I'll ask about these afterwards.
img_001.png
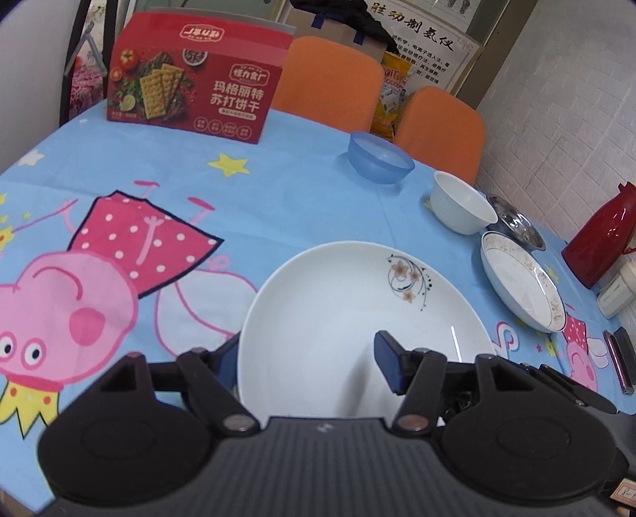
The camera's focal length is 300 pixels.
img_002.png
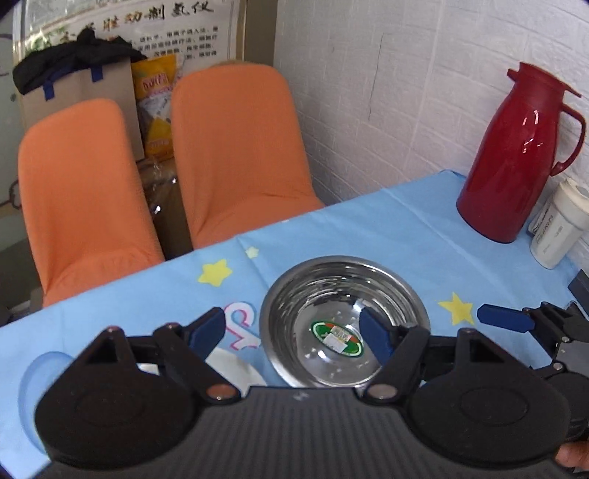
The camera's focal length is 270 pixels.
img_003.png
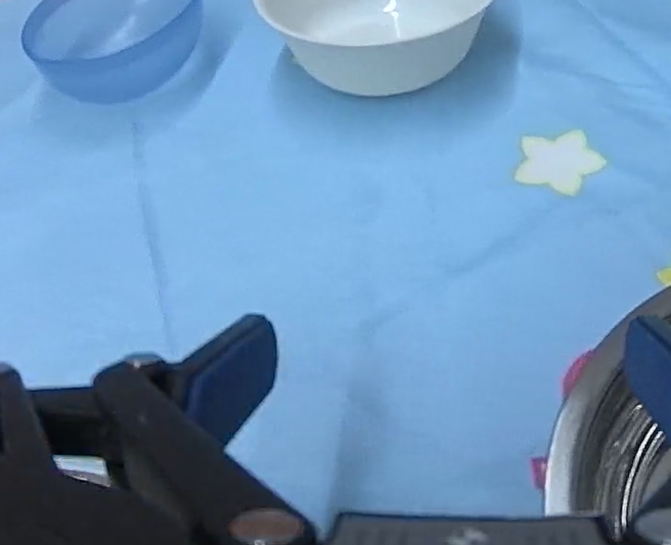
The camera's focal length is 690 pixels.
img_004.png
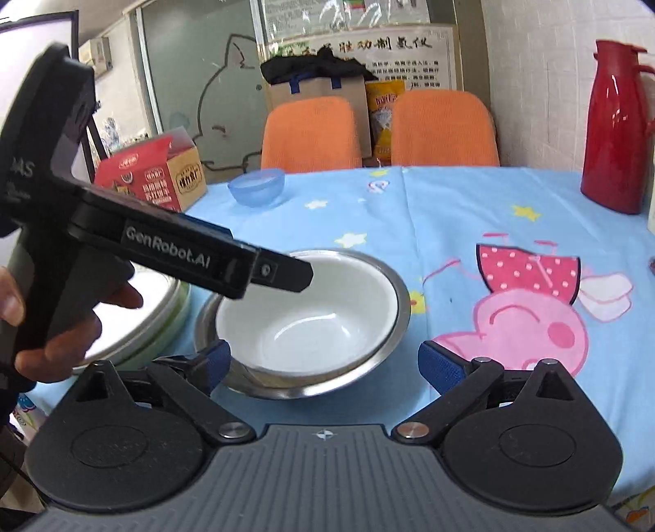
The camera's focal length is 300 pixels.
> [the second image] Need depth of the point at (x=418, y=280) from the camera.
0.302 m
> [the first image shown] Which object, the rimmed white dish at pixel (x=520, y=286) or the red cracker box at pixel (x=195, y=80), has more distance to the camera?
The rimmed white dish
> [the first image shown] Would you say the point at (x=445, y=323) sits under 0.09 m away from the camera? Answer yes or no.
No
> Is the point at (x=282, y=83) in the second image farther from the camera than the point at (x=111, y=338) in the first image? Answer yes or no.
Yes
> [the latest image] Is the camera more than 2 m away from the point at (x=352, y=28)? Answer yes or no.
No
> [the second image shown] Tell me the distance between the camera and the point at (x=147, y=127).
0.783 m
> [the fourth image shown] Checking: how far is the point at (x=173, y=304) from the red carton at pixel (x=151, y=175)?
0.375 m
